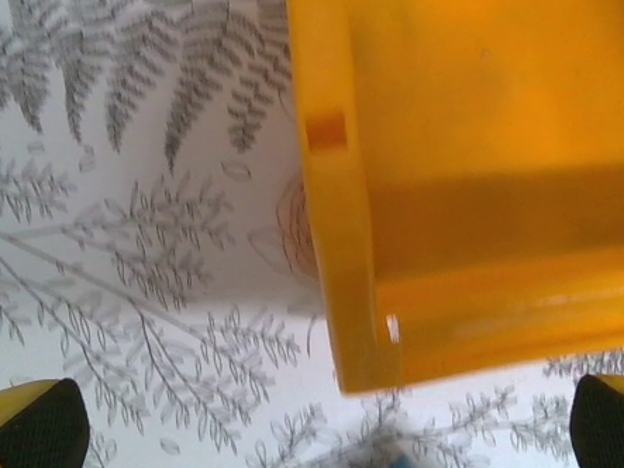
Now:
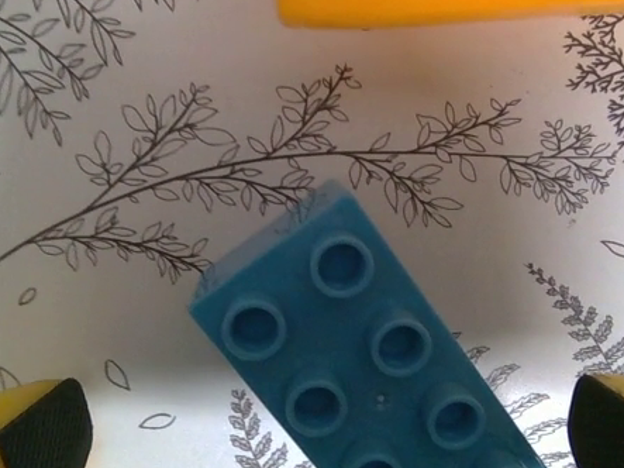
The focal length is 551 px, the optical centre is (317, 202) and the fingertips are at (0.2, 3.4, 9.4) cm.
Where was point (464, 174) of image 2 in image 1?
[487, 442]
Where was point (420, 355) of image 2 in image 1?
out of view
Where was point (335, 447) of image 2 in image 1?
out of view
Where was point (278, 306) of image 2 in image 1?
out of view
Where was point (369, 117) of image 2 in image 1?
[420, 412]
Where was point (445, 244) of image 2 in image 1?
out of view
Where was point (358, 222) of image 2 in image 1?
out of view
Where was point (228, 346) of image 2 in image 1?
out of view
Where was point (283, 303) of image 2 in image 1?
out of view
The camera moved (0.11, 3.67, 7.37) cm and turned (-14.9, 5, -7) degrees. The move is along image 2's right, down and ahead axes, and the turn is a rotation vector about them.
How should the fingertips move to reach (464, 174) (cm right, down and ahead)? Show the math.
Same point in image 1: (487, 442)
Lens distortion: small
Without the rotation = (487, 442) rotated by (14.9, -5, 7) degrees = (406, 297)
Disparity in y = 297 - 174 = 123 px
Pixels from centre = 297 - 202 = 95 px
Depth = (focal length × move down - pixels from centre × move ahead) / disparity = (551 × 3.67 - 95 × 7.37) / 123 = (2022.17 - 700.15) / 123 = 1322.02 / 123 = 10.7 cm
Right of the camera = (x - centre x) × depth / focal length = (464 - 317) × 10.7 / 551 = 2.9 cm
Down from the camera = (y - centre y) × depth / focal length = (174 - 202) × 10.7 / 551 = -0.5 cm
From the fingertips = (right, down, depth) - fingertips = (2.9, -0.5, 10.7) - (0.2, 3.4, 9.4) = (2.7, -3.9, 1.3) cm
Between the fingers? no
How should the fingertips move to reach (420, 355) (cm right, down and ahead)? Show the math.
Same point in image 1: out of view, so can't triangulate
Depth ≈ 8.5 cm
Right of the camera = (x - centre x) × depth / focal length = (420 - 317) × 8.5 / 551 = 1.6 cm
Down from the camera = (y - centre y) × depth / focal length = (355 - 202) × 8.5 / 551 = 2.4 cm
From the fingertips = (right, down, depth) - fingertips = (1.6, 2.4, 8.5) - (0.2, 3.4, 9.4) = (1.4, -1.0, -0.9) cm
Between the fingers? maybe
